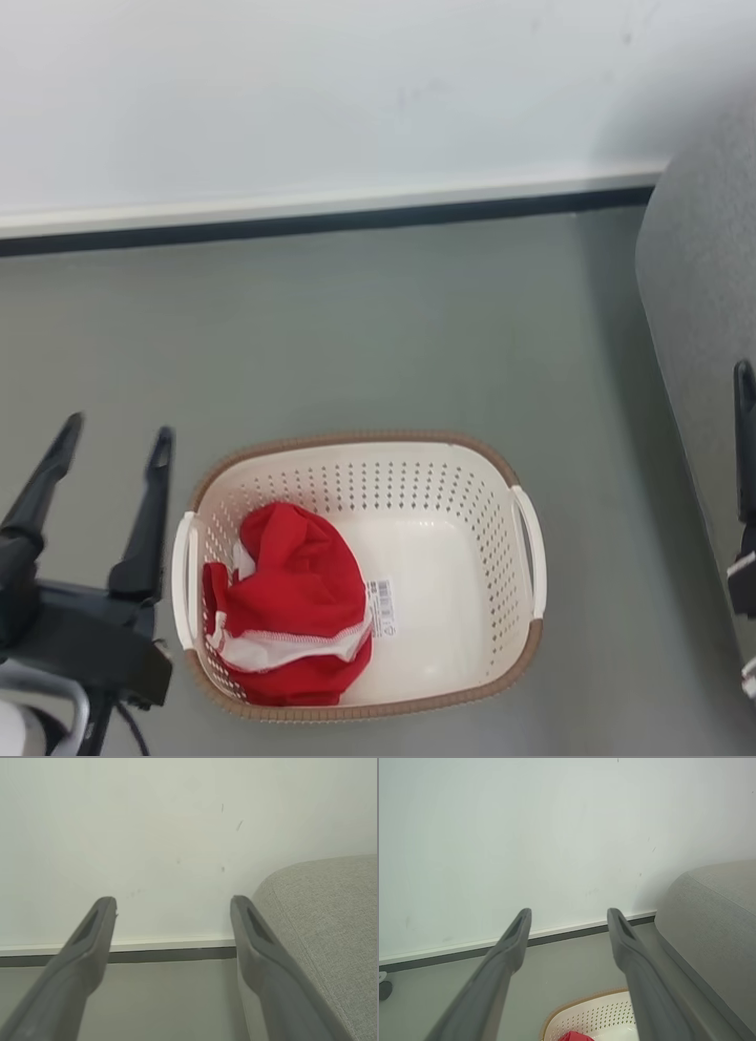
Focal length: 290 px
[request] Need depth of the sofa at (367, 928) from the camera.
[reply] Approx. 28.5 cm
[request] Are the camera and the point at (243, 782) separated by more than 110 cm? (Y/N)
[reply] N
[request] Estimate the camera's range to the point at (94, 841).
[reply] Approx. 55.0 cm
